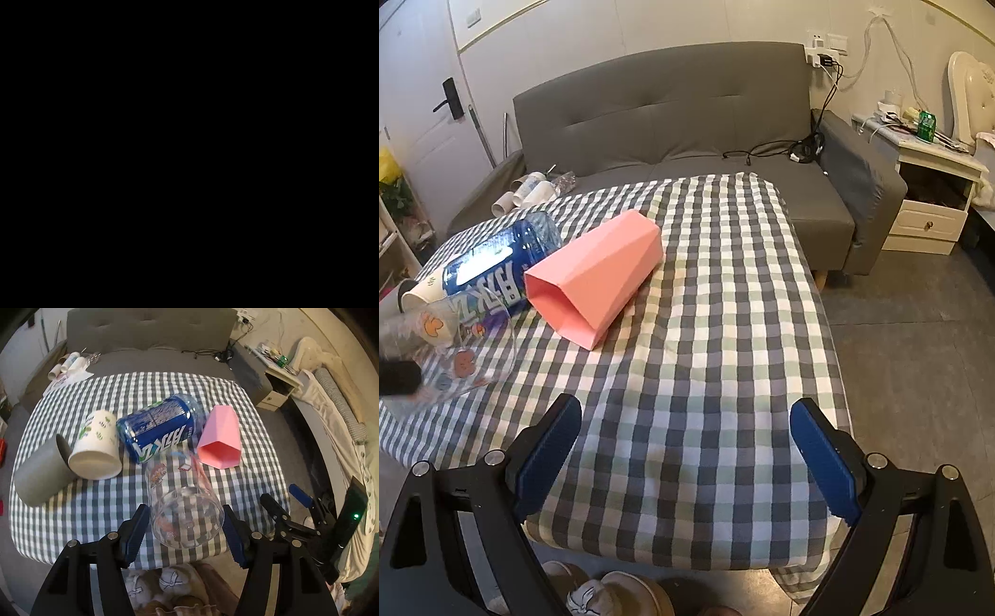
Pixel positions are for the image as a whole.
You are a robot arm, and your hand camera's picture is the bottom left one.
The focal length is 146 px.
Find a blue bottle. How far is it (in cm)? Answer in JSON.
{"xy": [161, 434], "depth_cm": 16.5}
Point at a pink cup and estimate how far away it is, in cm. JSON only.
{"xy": [220, 438], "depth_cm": 17.8}
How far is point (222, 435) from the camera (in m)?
0.182
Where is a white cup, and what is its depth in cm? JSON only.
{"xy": [97, 448], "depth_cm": 13.5}
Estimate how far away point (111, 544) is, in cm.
6.6
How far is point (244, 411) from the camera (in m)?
0.306
